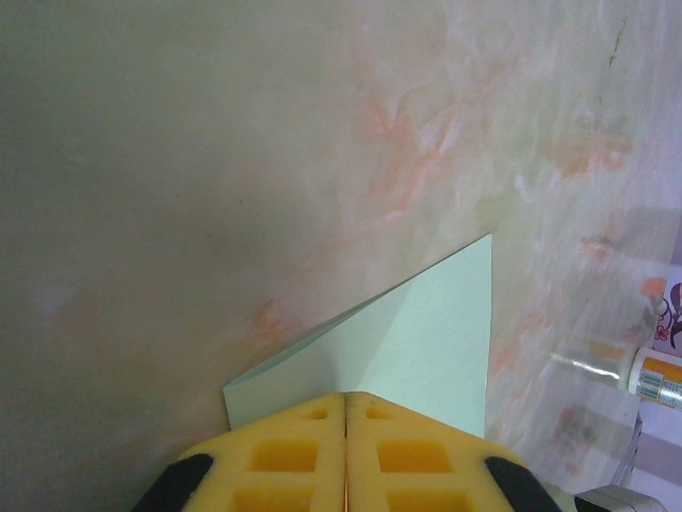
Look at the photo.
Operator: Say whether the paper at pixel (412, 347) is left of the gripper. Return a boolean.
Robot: False
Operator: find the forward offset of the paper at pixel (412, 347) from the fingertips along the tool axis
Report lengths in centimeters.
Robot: 2.0 cm
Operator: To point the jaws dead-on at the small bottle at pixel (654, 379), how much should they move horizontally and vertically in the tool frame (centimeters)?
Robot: 29.6 cm to the right and 22.5 cm down
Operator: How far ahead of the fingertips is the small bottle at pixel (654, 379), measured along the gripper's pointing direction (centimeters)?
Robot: 22.7 cm
